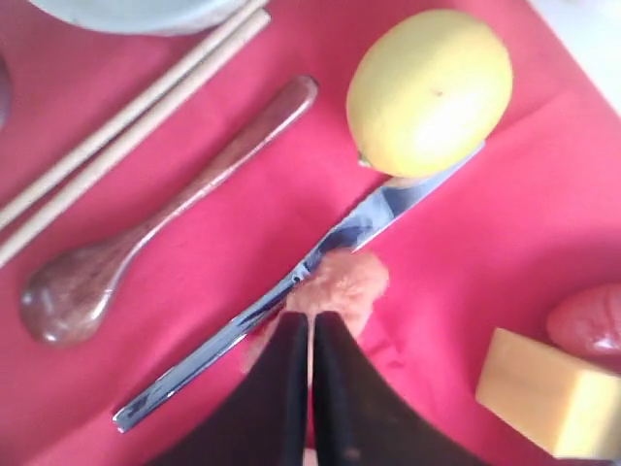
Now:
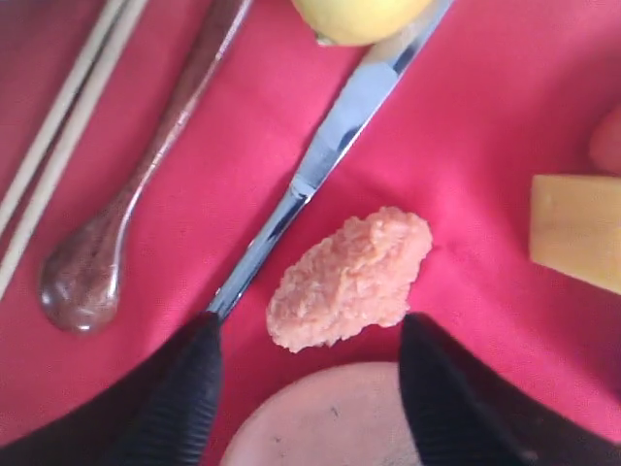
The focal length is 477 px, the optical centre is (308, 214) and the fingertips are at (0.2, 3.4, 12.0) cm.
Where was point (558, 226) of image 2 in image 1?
[506, 377]
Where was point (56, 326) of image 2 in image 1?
[27, 328]
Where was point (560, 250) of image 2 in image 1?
[502, 399]
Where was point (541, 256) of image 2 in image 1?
[486, 399]
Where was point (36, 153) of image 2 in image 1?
[67, 166]
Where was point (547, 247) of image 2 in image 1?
[492, 392]
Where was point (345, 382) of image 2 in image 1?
out of view
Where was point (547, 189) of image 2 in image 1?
[505, 341]
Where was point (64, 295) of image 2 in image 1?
[49, 304]
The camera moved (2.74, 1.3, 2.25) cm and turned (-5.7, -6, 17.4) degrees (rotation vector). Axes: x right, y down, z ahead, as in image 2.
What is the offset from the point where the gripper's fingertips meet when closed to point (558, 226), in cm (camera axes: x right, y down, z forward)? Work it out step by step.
Same point in image 1: (506, 377)
Lens distortion: small
Corrected for the turn = (506, 377) rotated by (5.7, 6, -17.4) degrees = (596, 258)
Disparity in x = 596 - 558 = 38 px
Pixels from centre = 596 - 308 = 288 px
Depth = (focal length * move right - pixels from centre * move ahead) / disparity = (477 * 2.74 - 288 * 2.25) / 38 = (1306.98 - 648) / 38 = 658.98 / 38 = 17.3 cm
Right of the camera = (x - centre x) * depth / focal length = (558 - 308) * 17.3 / 477 = 9.1 cm
Down from the camera = (y - centre y) * depth / focal length = (226 - 214) * 17.3 / 477 = 0.4 cm
From the fingertips = (right, down, depth) - fingertips = (9.1, 0.4, 17.3) - (0.2, 3.4, 12.0) = (8.9, -3.0, 5.3) cm
Between the fingers? no
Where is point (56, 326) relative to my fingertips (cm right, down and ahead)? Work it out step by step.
Same point in image 1: (27, 328)
Lens distortion: small
Corrected for the turn = (27, 328) rotated by (5.7, 6, -17.4) degrees = (132, 341)
Disparity in x = 132 - 56 = 76 px
Pixels from centre = 132 - 308 = -176 px
Depth = (focal length * move right - pixels from centre * move ahead) / disparity = (477 * 2.74 - (-176) * 2.25) / 76 = (1306.98 - (-396)) / 76 = 1702.98 / 76 = 22.4 cm
Right of the camera ~ -11.6 cm
Down from the camera ~ 5.2 cm
From the fingertips = (right, down, depth) - fingertips = (-11.6, 5.2, 22.4) - (0.2, 3.4, 12.0) = (-11.8, 1.8, 10.4) cm
Between the fingers? no
